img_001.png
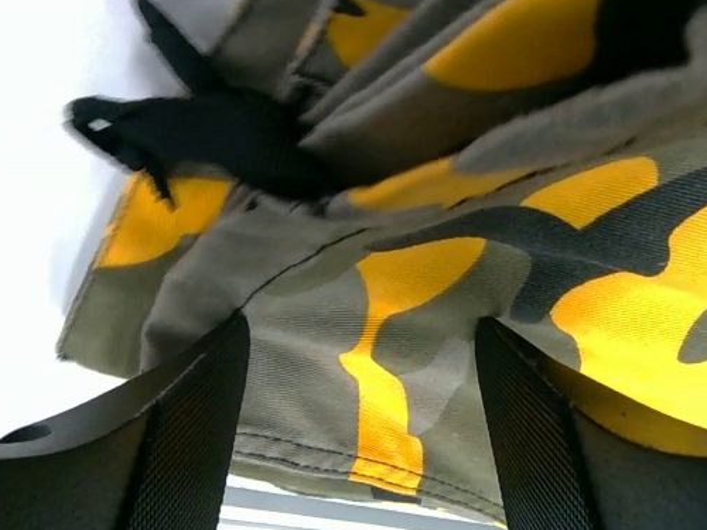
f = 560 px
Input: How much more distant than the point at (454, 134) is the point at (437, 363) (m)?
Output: approximately 0.050 metres
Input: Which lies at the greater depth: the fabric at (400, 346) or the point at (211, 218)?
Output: the fabric at (400, 346)
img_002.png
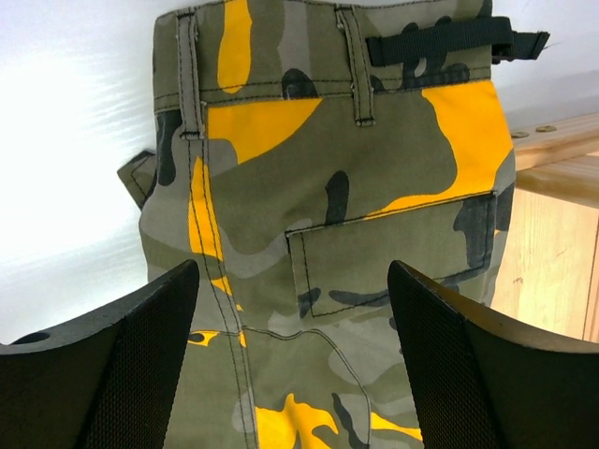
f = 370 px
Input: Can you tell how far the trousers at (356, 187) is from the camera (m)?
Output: approximately 0.191 metres
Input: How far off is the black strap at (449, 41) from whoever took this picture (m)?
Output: approximately 0.191 metres
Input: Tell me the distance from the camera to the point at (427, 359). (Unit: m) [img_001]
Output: approximately 0.146 metres
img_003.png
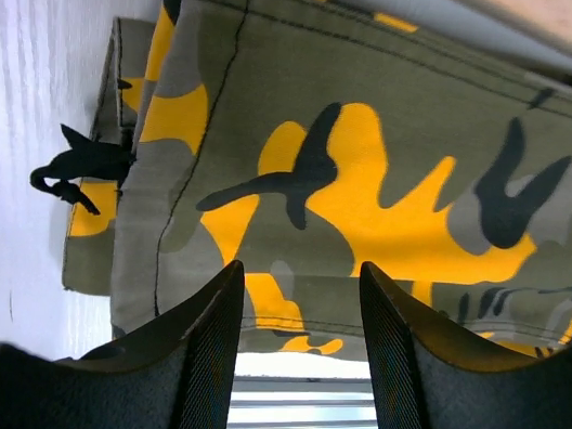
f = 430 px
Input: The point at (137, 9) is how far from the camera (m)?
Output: approximately 0.173 metres
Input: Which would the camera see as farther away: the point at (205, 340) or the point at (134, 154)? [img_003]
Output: the point at (134, 154)
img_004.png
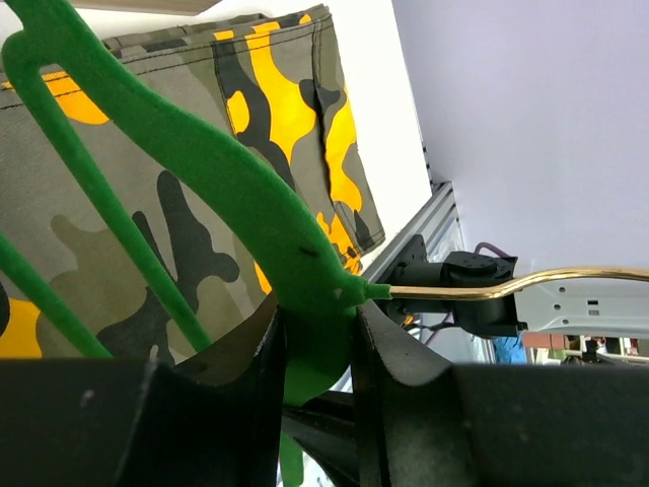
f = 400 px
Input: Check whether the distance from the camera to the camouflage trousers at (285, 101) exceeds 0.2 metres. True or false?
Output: true
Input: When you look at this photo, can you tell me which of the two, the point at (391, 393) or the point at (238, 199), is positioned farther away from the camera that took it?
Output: the point at (238, 199)
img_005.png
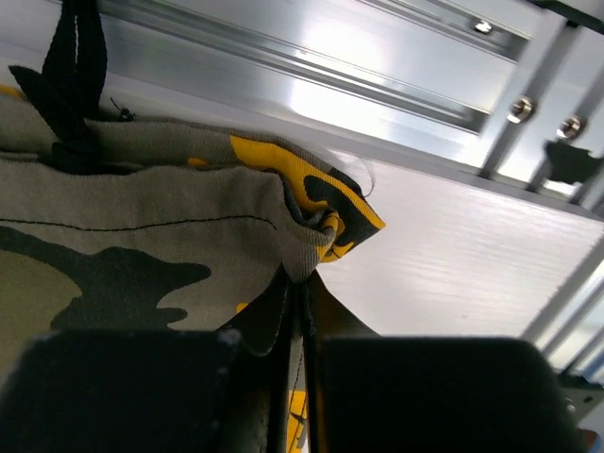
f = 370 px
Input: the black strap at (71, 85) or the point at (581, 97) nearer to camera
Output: the black strap at (71, 85)
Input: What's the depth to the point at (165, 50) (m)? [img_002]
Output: approximately 0.172 metres
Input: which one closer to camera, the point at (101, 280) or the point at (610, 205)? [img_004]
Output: the point at (101, 280)
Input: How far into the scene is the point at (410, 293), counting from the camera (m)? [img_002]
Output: approximately 0.126 metres
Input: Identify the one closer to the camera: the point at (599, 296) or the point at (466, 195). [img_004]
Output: the point at (599, 296)
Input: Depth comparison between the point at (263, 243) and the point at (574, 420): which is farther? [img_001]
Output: the point at (263, 243)
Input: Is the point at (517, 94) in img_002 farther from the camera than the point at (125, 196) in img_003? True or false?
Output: true
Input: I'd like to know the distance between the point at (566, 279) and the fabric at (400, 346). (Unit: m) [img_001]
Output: approximately 0.044 metres
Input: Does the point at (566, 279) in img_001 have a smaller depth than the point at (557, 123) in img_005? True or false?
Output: true
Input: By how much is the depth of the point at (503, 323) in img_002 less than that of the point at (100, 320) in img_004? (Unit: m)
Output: 0.113 metres
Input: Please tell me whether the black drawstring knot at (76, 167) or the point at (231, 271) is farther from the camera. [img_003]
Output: the black drawstring knot at (76, 167)
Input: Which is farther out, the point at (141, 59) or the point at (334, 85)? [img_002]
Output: the point at (141, 59)
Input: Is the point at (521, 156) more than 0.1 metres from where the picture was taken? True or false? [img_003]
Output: true
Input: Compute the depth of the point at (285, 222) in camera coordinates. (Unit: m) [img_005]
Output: approximately 0.134 metres
